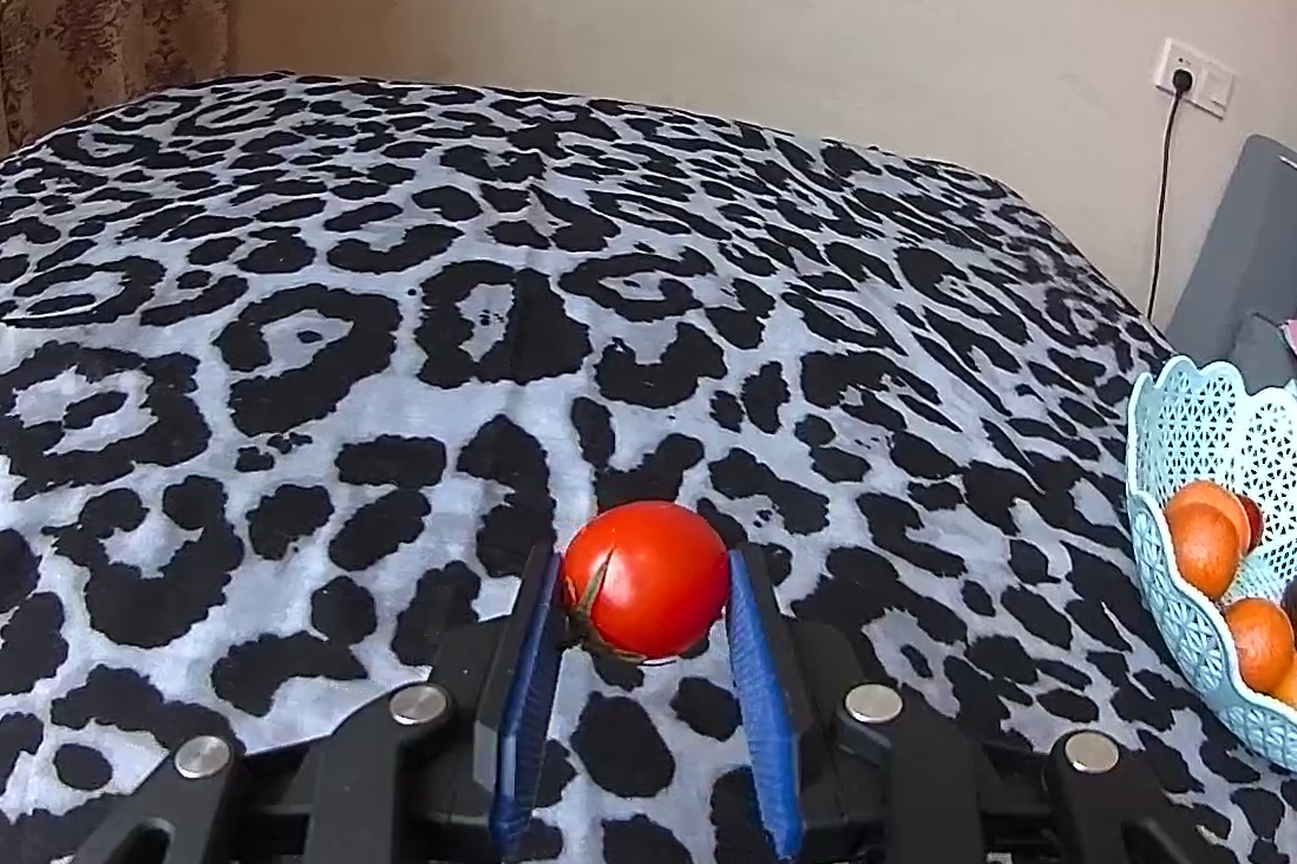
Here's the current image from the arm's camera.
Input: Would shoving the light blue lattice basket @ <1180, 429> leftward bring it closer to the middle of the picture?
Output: yes
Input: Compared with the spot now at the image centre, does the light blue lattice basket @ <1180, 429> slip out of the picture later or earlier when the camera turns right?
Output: later
